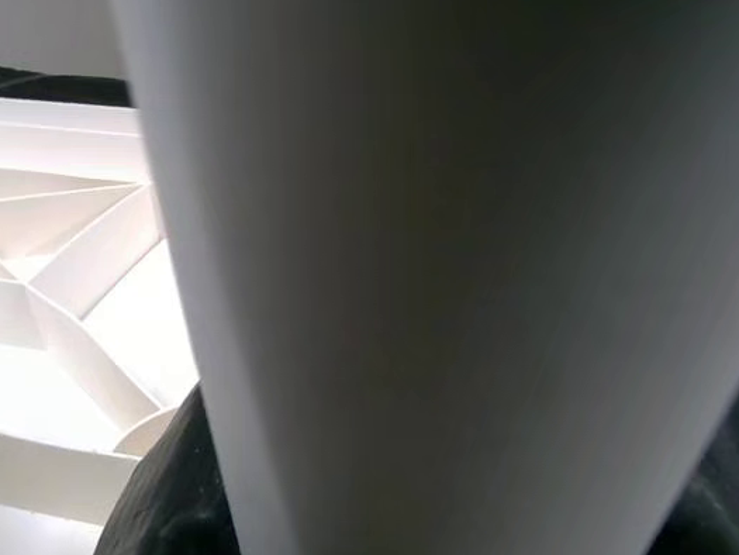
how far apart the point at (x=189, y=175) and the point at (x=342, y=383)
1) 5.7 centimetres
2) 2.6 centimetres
2

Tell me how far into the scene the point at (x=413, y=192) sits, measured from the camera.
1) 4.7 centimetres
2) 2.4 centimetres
1

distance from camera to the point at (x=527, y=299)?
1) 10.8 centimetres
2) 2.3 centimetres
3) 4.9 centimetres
3

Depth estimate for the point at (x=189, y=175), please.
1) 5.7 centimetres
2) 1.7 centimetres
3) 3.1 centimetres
1

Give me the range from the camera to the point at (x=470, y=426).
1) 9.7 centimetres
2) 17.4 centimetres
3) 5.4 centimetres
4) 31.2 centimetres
3

